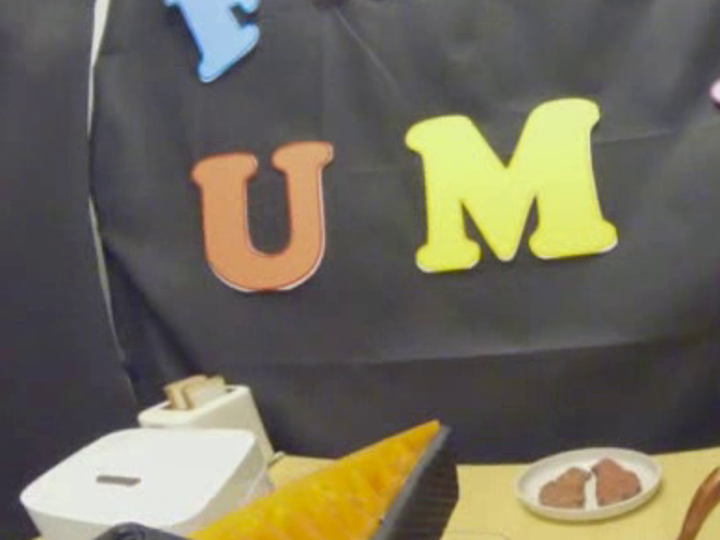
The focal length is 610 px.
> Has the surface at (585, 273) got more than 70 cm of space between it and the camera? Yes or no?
Yes
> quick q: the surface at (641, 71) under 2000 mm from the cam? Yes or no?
Yes
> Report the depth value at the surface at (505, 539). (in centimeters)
66.7 cm
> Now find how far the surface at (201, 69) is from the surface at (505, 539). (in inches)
44.4 in
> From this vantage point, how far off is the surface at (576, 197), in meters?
0.944 m
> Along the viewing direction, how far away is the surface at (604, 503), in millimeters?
675 mm
